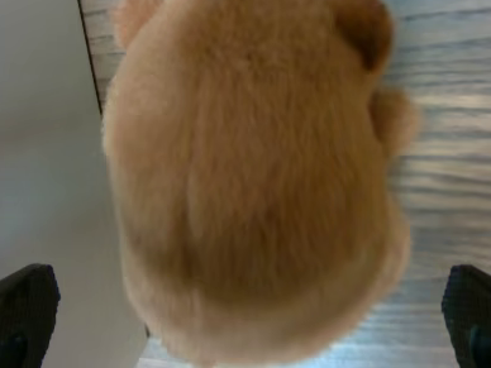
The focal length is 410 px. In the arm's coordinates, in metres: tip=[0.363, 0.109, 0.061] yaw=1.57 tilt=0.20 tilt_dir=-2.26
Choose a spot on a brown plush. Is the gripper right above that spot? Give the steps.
Brown plush: at (257, 129)
Spot straight below the gripper: (243, 289)
Offset right in the picture ≈ 0.004 m
Offset up in the picture ≈ 0.041 m
Picture right, in the arm's axes = (cos(yaw), sin(yaw)) = (cos(1.57), sin(1.57)) = (0.001, 1.000)
Picture up, in the arm's axes = (-sin(yaw), cos(yaw)) = (-1.000, 0.001)
Move = offset right · picture right + offset up · picture up = 0.004 · (0.001, 1.000) + 0.041 · (-1.000, 0.001) = (-0.041, 0.004) m
New position = tip + move = (0.363, 0.109) + (-0.041, 0.004) = (0.322, 0.113) m
Distance to move = √((-0.041)² + 0.004²) = 0.041 m
Lined up (within 0.02 m)? 0.041 ≥ 0.02, so no
